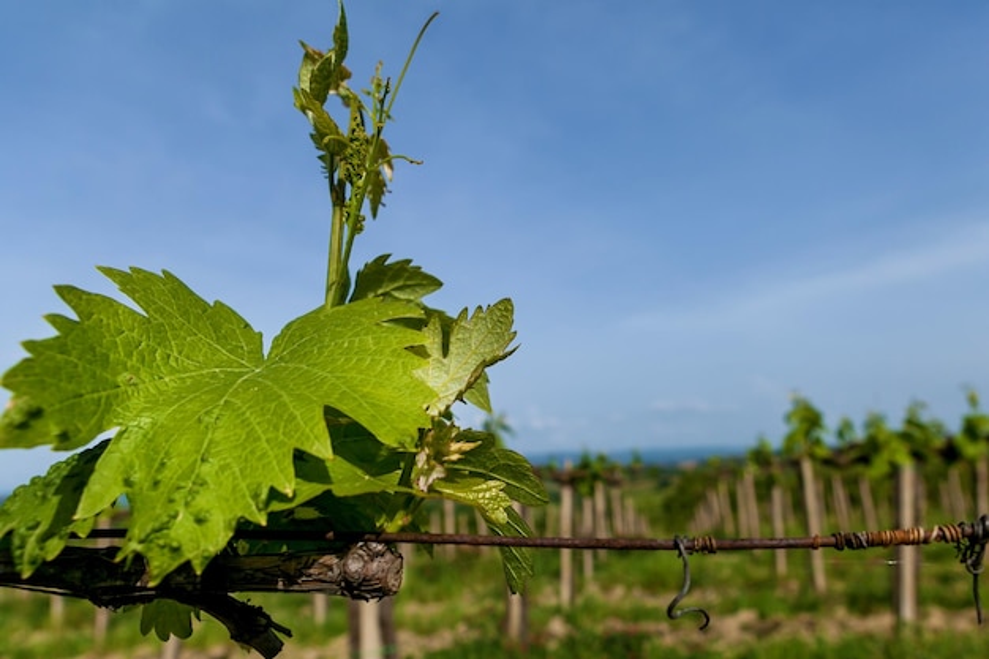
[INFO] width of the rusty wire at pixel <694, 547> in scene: 3 millimetres
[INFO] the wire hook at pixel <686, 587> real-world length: 45 millimetres
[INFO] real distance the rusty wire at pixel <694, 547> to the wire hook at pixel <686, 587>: 19 millimetres
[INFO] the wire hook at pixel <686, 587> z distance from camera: 555 millimetres
